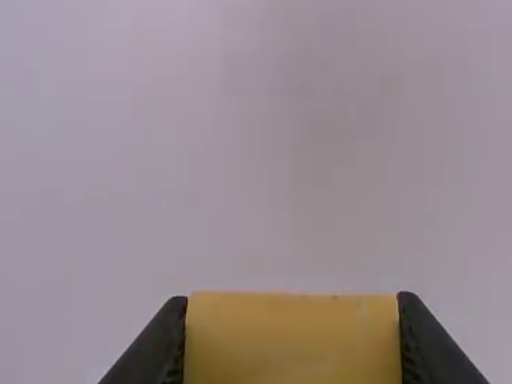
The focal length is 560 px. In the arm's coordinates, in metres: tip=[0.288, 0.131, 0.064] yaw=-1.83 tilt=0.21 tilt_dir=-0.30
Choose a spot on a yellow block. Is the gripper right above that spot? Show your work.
Yellow block: at (292, 379)
Where the gripper would land: (294, 328)
Offset right in the image ≈ 0.000 m
Offset up in the image ≈ 0.003 m
Image right, in the arm's axes = (cos(yaw), sin(yaw)) = (cos(-1.83), sin(-1.83)) = (-0.256, -0.967)
Image up, in the arm's axes = (-sin(yaw), cos(yaw)) = (0.967, -0.256)
Move = offset right × image right + offset up × image up = 0.000 × (-0.256, -0.967) + 0.003 × (0.967, -0.256) = (0.003, -0.001) m
Target = tip + move = (0.288, 0.131) + (0.003, -0.001) = (0.291, 0.130) m
Distance to move = √(0.003² + (-0.001)²) = 0.003 m
Lined up (within 0.02 m)? 0.003 < 0.02, so yes
